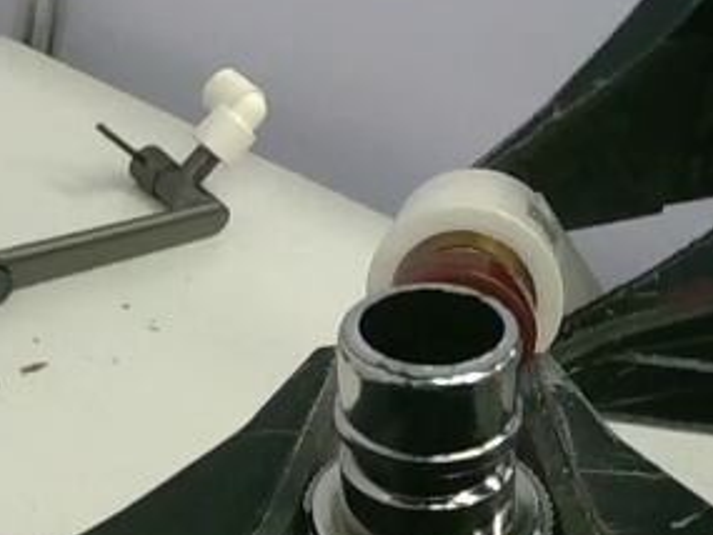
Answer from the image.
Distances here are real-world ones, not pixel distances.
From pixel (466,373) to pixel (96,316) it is 52.0 cm.
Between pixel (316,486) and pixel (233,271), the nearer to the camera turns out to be pixel (316,486).
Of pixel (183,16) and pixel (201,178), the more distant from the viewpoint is pixel (183,16).
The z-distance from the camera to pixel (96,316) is 58.7 cm.
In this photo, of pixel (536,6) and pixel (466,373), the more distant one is pixel (536,6).
